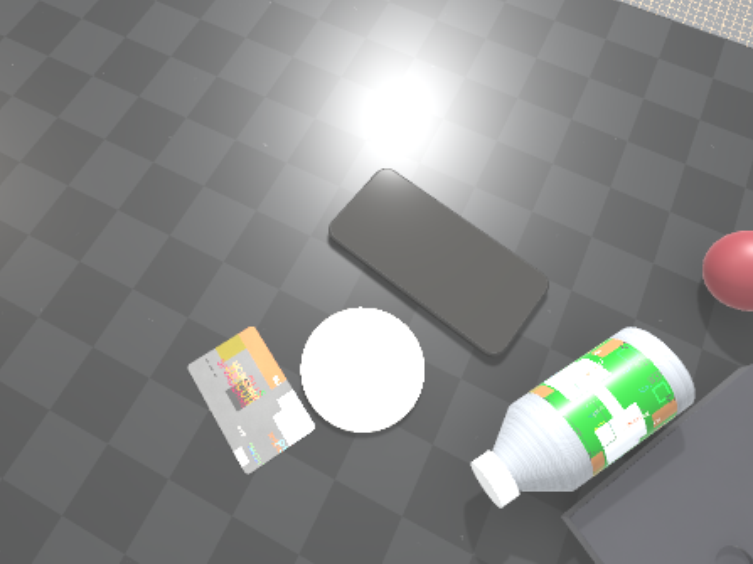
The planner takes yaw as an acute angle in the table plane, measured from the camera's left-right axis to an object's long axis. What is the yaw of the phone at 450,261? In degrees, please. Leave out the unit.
38
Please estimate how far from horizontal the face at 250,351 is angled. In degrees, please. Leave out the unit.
0
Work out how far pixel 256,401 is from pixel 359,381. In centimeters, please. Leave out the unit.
7.2
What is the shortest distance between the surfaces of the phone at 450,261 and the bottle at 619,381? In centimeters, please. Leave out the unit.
3.4
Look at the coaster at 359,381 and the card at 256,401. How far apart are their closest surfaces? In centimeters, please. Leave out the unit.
0.5
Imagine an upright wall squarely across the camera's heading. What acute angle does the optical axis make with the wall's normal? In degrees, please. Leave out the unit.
71
